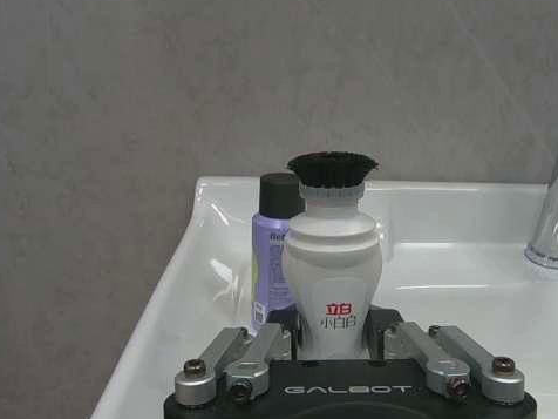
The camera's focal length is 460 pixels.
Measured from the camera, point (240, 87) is 50.4 cm away.
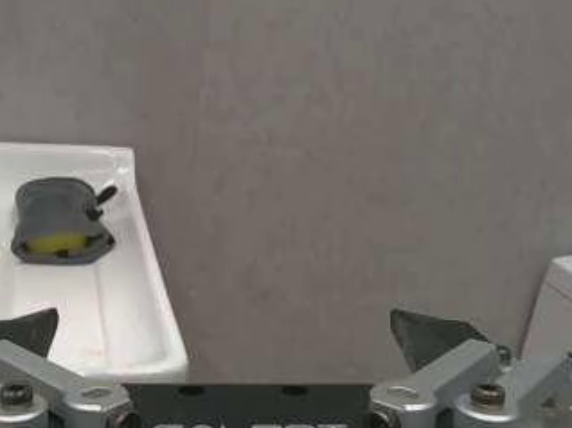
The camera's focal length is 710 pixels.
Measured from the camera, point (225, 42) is 91.3 cm away.
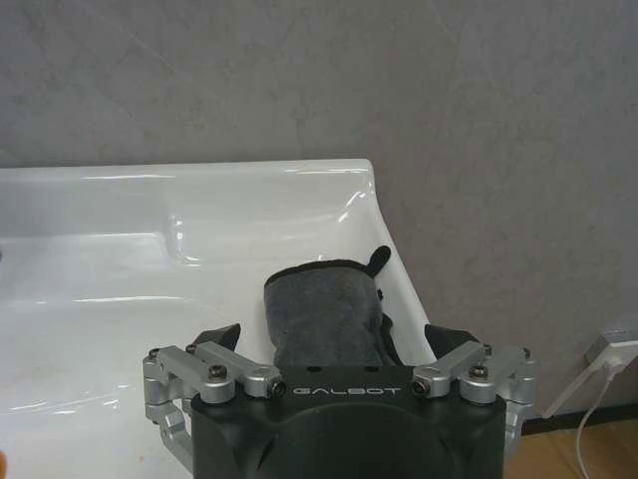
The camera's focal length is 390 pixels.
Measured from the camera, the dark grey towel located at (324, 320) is 27.6 cm away.
